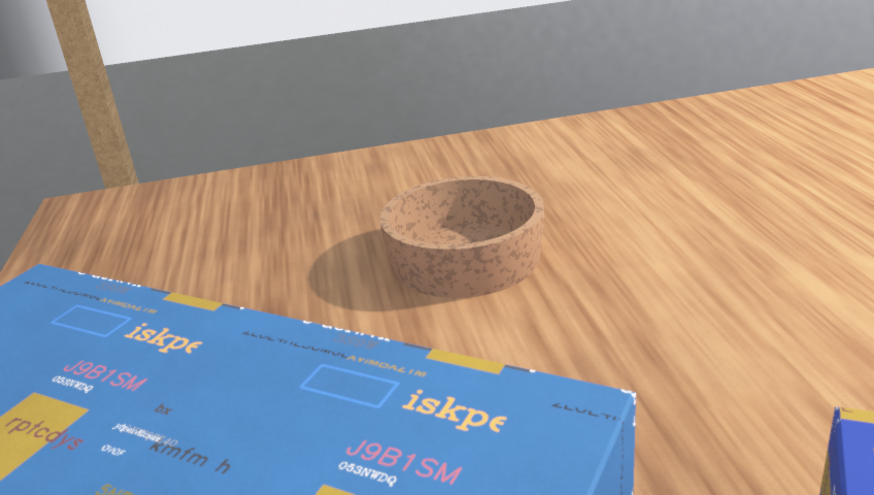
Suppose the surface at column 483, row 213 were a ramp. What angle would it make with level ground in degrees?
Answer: 82 degrees
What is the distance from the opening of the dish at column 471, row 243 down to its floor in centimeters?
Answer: 2.6 centimeters
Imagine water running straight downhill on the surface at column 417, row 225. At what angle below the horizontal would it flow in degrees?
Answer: 82 degrees
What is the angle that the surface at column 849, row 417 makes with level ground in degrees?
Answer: 0 degrees
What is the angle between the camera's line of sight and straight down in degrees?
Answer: 62 degrees
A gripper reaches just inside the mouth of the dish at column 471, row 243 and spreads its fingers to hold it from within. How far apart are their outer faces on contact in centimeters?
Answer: 7.5 centimeters
